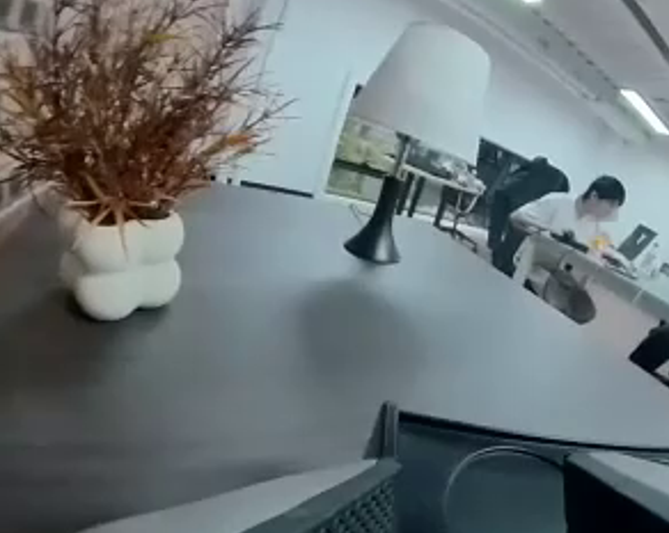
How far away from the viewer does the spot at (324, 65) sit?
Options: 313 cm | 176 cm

313 cm

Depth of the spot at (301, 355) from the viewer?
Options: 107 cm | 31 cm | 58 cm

31 cm

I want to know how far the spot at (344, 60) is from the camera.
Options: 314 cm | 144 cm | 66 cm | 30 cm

314 cm

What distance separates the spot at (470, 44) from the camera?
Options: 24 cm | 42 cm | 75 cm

42 cm

